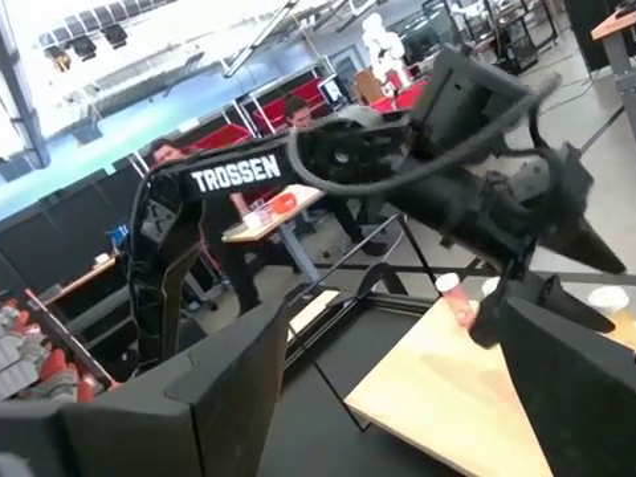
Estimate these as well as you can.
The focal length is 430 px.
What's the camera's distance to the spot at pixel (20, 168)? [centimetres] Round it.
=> 414
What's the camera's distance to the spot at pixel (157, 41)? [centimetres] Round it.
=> 434
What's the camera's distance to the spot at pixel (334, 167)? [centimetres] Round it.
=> 34
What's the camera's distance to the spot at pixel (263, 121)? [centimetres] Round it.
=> 475
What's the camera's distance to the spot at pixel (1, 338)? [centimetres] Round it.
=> 229
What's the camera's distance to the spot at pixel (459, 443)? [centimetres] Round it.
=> 36
